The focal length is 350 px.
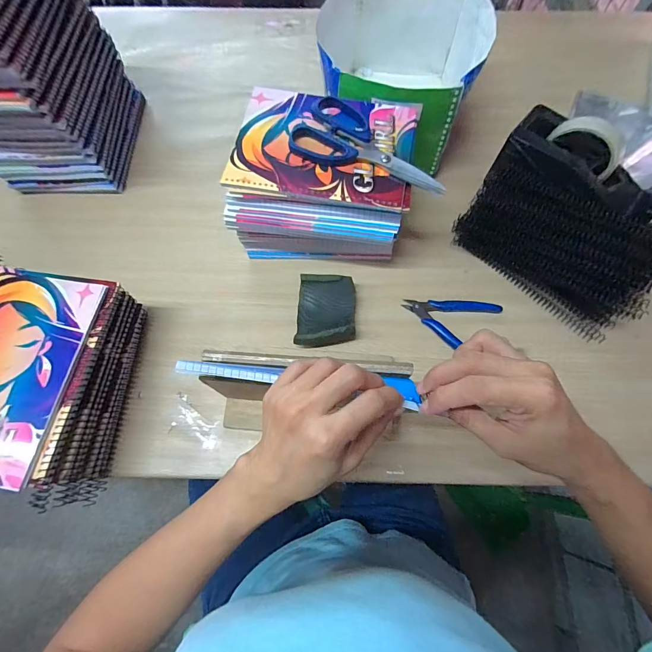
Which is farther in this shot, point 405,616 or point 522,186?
point 522,186

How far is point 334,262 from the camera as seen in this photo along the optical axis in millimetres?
485

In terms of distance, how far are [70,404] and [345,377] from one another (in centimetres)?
27.5

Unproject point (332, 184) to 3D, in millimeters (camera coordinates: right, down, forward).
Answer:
(7, -152, 378)

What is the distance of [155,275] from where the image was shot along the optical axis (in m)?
0.477

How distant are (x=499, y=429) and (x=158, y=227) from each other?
1.697ft

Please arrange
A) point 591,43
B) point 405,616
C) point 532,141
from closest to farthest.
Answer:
point 405,616 → point 532,141 → point 591,43

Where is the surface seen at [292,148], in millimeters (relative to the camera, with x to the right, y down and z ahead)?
(-37, -198, 392)

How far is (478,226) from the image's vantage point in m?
0.486

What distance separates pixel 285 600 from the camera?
0.230 metres

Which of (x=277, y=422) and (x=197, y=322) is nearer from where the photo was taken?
(x=277, y=422)

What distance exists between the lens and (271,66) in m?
0.651

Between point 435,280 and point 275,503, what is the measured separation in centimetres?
34.7

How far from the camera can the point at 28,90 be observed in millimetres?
389

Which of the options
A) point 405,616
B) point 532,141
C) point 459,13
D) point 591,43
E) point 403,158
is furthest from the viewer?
point 591,43

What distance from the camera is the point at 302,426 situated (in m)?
0.228

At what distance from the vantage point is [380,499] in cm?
53.7

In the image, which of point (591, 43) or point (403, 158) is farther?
point (591, 43)

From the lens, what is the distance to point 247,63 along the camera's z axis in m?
0.653

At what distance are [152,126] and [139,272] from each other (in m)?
0.310

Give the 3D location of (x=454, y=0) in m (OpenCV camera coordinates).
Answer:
(0.186, -0.472, 0.510)

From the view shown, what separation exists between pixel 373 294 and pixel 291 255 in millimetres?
125

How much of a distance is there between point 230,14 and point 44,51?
1.423ft
